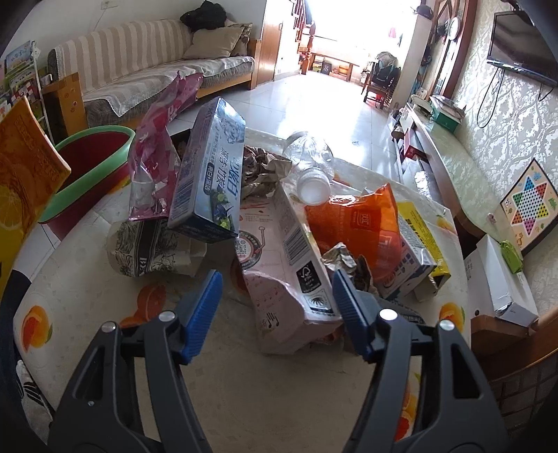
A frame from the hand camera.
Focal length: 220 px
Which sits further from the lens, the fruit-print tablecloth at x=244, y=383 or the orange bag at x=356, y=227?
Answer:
The orange bag, it's more distant.
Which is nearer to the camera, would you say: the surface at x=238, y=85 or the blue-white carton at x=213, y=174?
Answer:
The closer one is the blue-white carton at x=213, y=174.
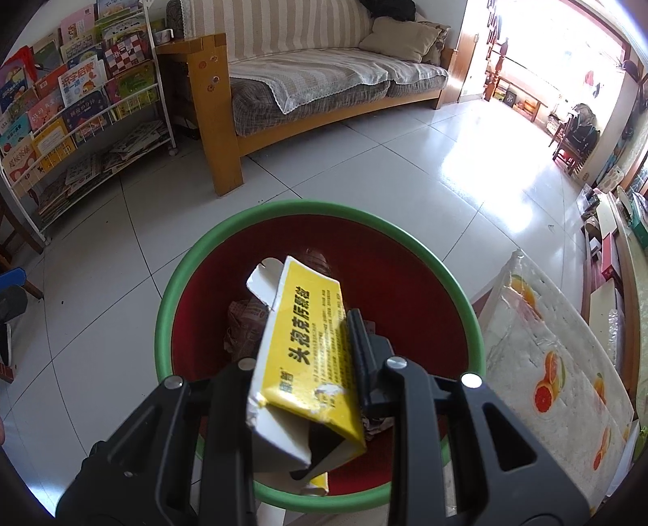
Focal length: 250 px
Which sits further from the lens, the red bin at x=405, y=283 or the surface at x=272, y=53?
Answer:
The surface at x=272, y=53, it's more distant.
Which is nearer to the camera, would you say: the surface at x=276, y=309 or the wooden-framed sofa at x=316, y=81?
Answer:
The closer one is the surface at x=276, y=309.
